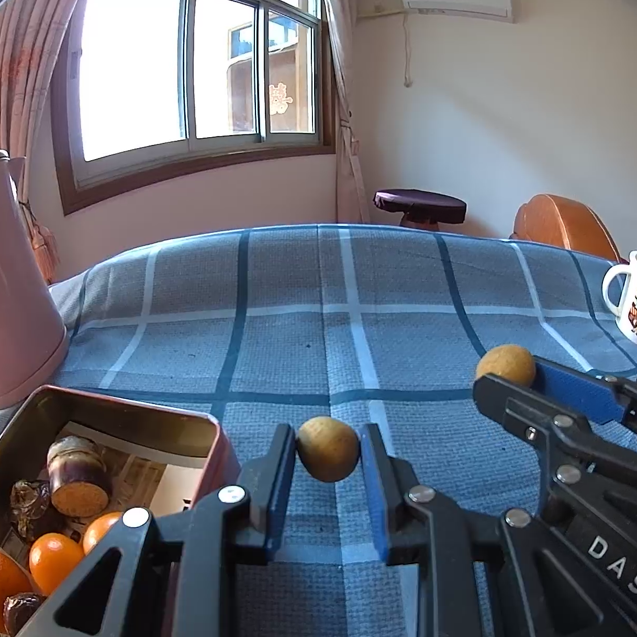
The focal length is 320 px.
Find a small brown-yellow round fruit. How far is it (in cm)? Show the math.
Location: (329, 447)
Edge pixels: (328, 416), (328, 482)
Apparent span = 482 − 416 = 66 px
Actual span ≈ 2.5 cm
Distance = focal length × actual span ÷ apparent span = 320 × 2.5 ÷ 66 = 12.1 cm
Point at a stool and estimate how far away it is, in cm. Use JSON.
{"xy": [425, 211], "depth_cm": 174.4}
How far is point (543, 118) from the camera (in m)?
1.37
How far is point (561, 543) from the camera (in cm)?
5.0
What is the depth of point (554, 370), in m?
0.12
